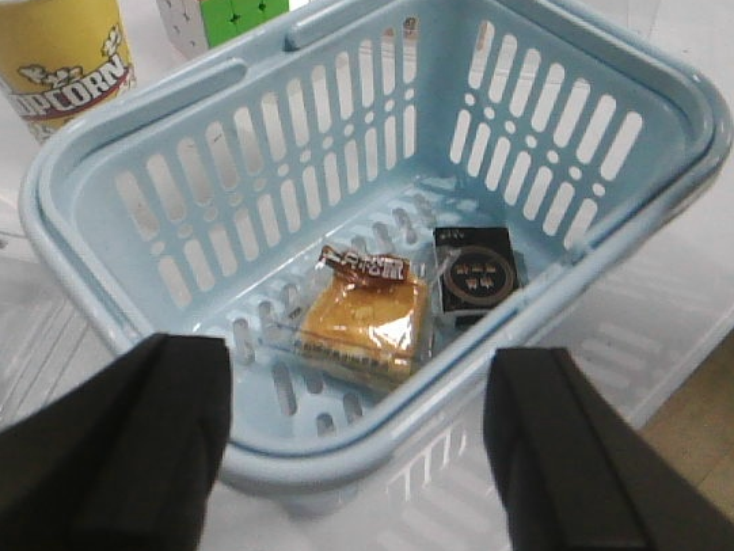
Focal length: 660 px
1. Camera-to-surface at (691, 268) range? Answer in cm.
50.5
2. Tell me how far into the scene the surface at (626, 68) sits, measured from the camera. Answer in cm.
36.7
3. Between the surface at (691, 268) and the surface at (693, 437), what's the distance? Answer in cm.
85.6
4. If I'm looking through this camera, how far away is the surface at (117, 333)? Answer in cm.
26.5
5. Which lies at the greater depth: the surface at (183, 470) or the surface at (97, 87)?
surface at (97, 87)
